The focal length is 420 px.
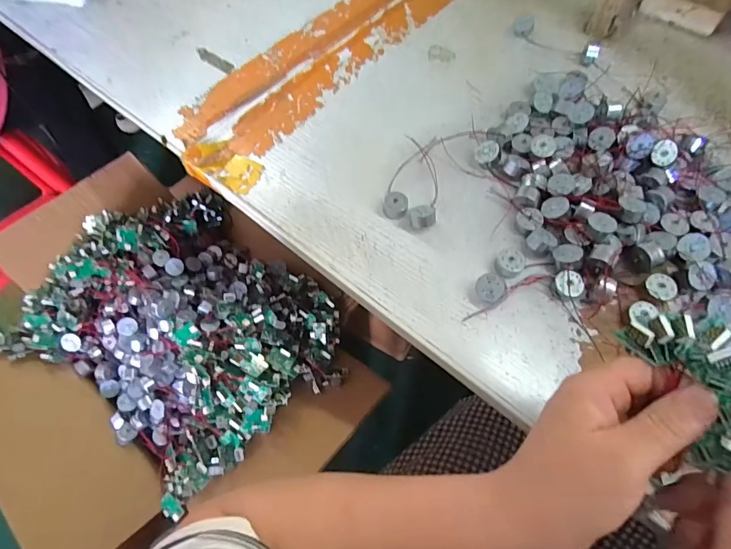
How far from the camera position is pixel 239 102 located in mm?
486

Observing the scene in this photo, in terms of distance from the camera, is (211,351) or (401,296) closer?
(401,296)

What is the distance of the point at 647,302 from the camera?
339 mm

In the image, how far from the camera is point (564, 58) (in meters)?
0.504

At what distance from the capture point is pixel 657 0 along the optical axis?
0.511 meters

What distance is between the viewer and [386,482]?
0.268 m

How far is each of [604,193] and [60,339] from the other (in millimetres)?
676

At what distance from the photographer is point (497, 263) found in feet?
1.187

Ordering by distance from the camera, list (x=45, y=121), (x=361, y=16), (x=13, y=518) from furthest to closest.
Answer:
(x=45, y=121) > (x=361, y=16) > (x=13, y=518)

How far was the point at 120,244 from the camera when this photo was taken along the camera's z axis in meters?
0.569

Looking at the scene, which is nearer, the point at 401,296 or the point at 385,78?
the point at 401,296

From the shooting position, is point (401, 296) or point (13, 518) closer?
point (401, 296)

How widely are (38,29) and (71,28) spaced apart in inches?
1.96

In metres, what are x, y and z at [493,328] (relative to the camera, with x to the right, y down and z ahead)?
(0.107, 0.045, 0.349)

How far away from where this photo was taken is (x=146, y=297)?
56.2 centimetres

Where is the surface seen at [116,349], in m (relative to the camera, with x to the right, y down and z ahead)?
(-0.333, 0.101, 0.558)

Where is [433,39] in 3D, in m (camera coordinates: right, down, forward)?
(0.086, -0.297, 0.526)

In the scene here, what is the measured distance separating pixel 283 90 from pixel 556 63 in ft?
1.073

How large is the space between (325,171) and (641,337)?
1.035 feet

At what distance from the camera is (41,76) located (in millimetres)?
867

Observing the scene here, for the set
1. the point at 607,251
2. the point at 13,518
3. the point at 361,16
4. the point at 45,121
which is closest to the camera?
the point at 607,251

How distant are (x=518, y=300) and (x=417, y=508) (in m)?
0.189

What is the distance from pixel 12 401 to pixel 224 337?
0.921 ft
